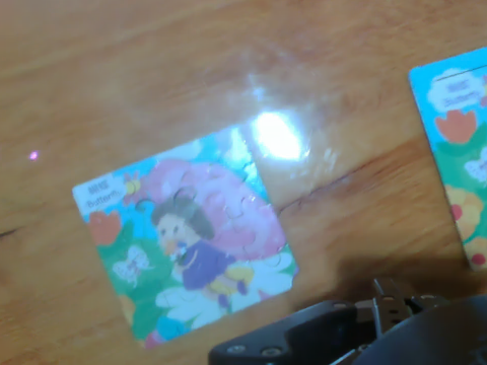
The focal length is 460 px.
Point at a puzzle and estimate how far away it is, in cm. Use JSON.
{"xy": [179, 216], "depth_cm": 31.7}
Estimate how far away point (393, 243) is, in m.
0.321
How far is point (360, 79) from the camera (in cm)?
32.4
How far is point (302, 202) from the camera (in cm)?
32.1
